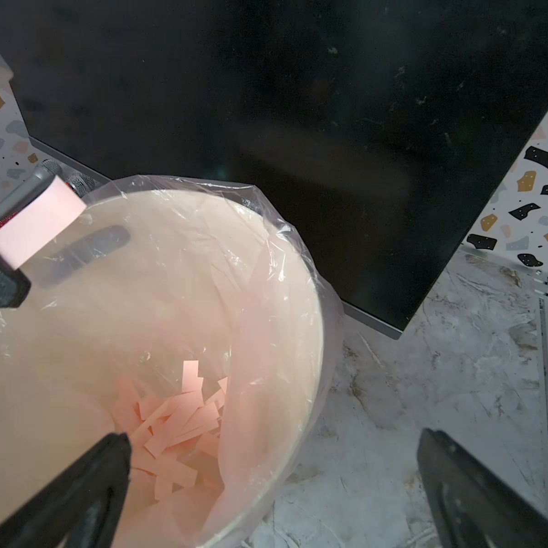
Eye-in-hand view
Do we move right or left to line up with the narrow pink sticky note at (38,223)? -> left
Forward gap along the gripper's pointing direction between gripper tips and the narrow pink sticky note at (38,223) (meters)? A rough figure will do. -> 0.09 meters
